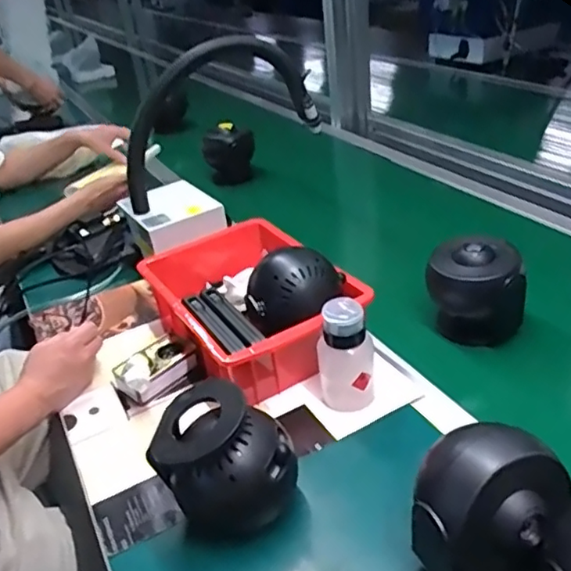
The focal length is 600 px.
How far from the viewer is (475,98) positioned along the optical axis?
1645 mm

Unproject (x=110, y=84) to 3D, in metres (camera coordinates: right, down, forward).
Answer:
(-0.537, -0.619, 1.843)

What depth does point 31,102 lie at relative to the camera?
57.67 inches

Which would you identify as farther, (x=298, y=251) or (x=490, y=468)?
(x=298, y=251)

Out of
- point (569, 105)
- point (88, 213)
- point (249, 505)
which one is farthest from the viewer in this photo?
point (569, 105)

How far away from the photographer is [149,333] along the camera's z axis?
83.1cm

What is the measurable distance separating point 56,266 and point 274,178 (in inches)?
19.80

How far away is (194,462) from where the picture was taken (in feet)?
1.664

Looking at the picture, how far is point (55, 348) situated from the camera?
70.2 cm

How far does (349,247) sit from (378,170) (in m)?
0.235

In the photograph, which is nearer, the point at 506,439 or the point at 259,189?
the point at 506,439

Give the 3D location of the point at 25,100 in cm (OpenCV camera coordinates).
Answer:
(-62.1, -44.2, 143.3)

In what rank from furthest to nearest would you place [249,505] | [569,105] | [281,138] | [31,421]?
[569,105] > [281,138] > [31,421] > [249,505]

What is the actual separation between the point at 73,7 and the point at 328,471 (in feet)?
7.455

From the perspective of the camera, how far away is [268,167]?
49.59 inches

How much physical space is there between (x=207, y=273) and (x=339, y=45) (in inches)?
24.58

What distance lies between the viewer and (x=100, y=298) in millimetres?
907

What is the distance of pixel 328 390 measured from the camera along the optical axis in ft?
2.174

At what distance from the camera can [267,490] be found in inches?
20.40

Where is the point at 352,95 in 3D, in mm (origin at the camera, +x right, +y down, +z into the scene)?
(147, -418, 1317)

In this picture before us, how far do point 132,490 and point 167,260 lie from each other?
338 mm

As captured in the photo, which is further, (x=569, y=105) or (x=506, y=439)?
(x=569, y=105)

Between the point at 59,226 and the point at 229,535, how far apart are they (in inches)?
28.44
